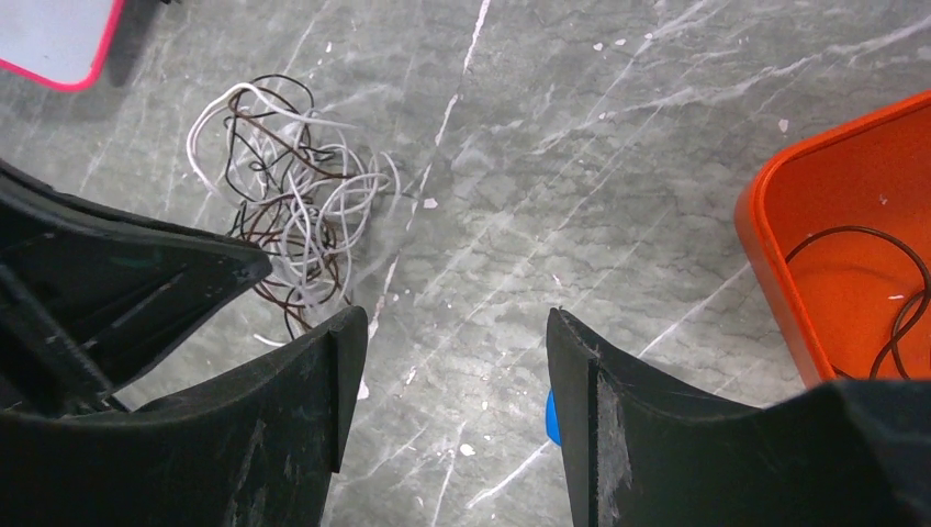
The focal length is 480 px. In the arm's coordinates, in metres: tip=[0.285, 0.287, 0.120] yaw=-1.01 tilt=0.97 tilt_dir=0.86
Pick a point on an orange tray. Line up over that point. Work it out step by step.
Orange tray: at (848, 178)
Where the gripper would land: (549, 304)
Gap right in the image ≈ 0.130 m
Gap up in the image ≈ 0.054 m
Image right, in the arm's axes = (cos(yaw), sin(yaw)) = (cos(-1.01), sin(-1.01)) = (0.532, -0.847)
Image up, in the arm's axes = (-sin(yaw), cos(yaw)) = (0.847, 0.532)
Move = gap right × image right + gap up × image up = 0.130 × (0.532, -0.847) + 0.054 × (0.847, 0.532) = (0.115, -0.081) m
Target = tip + move = (0.285, 0.287) + (0.115, -0.081) = (0.400, 0.206) m
Length of the move = √(0.115² + (-0.081)²) = 0.141 m
Lined up before moving (within 0.02 m)? 0.141 ≥ 0.02, so no
